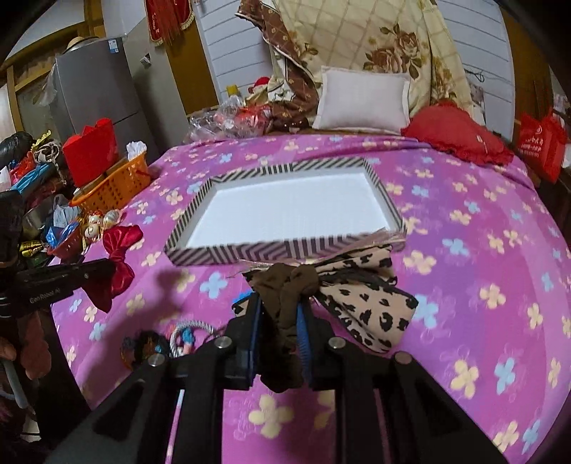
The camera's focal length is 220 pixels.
I want to know how far the red bow at pixel (119, 246) is from the camera. Report lengths in m. Tell me briefly.
Answer: 0.202 meters from the camera.
Kindly provide the distance between the tray at pixel (285, 251) and the red bow at pixel (119, 246). Report lengths in m. Tell me briefly.
Answer: 0.198 meters
Is it the tray at pixel (285, 251) or the point at (266, 107) that's closer to the camera? Tell me briefly.
Answer: The tray at pixel (285, 251), by the look of it.
Between the point at (250, 430) and the point at (291, 178), which is nearer the lens? Tell me briefly.
Answer: Going with the point at (250, 430).
Estimate how far from the lens the point at (301, 221) is. Report lengths in m. Answer in a sentence.
Answer: That's 0.324 meters.
Which is nearest the camera out of the point at (171, 178) and the point at (263, 390)? Answer in a sentence.
Answer: That would be the point at (263, 390).
